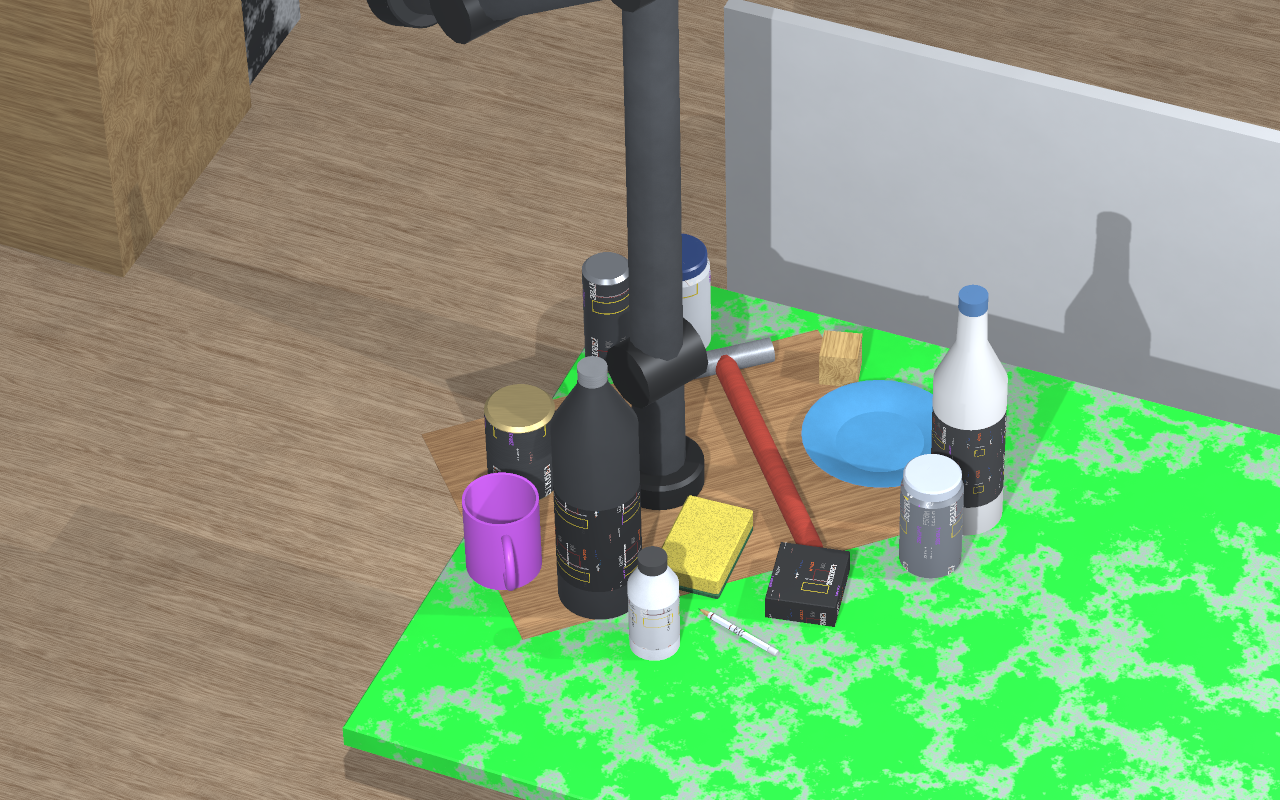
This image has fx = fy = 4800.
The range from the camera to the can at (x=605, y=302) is 5.11 meters.
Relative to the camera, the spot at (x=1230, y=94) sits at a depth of 6.49 meters.
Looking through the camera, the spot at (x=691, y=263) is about 5.12 meters away.
